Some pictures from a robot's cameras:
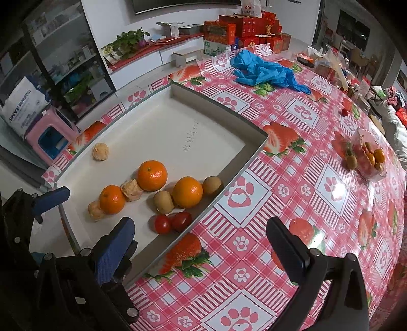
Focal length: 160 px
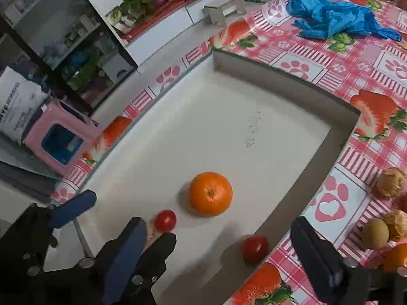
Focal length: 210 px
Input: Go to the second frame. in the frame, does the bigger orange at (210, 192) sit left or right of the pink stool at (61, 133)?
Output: Right
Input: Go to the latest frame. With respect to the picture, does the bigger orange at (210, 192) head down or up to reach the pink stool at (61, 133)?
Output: Up
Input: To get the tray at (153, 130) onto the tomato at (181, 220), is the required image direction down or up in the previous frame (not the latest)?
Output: Down
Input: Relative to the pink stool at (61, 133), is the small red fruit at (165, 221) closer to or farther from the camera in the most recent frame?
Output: Closer
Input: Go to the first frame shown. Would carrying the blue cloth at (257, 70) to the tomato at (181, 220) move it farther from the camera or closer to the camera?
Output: Closer
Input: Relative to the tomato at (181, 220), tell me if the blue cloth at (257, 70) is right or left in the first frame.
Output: Right
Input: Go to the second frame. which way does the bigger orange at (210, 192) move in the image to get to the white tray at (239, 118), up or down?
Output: Up
